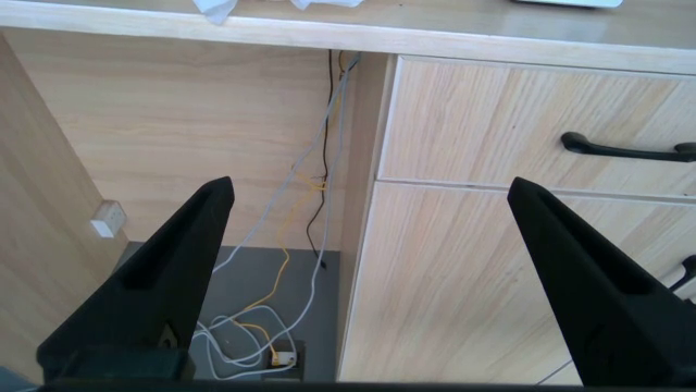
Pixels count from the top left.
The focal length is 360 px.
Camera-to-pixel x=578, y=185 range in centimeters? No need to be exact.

37 centimeters

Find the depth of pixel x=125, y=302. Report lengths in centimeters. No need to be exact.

8 centimeters

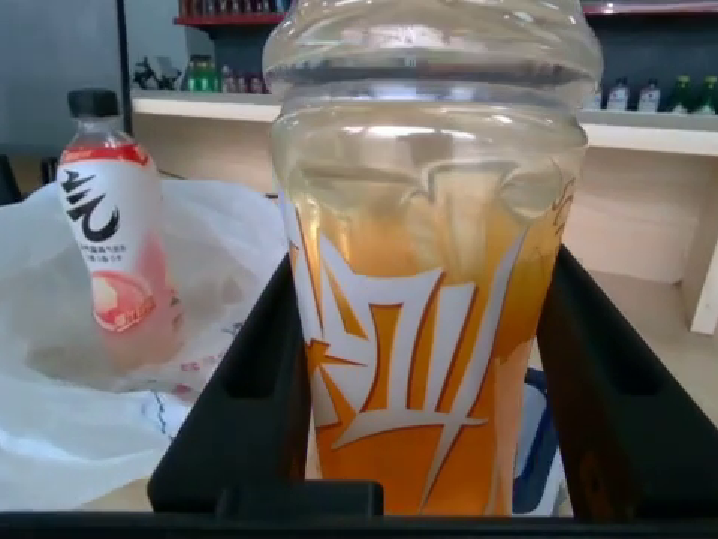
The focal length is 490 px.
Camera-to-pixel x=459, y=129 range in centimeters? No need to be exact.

7 centimeters

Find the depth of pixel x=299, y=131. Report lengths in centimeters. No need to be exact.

8 centimeters

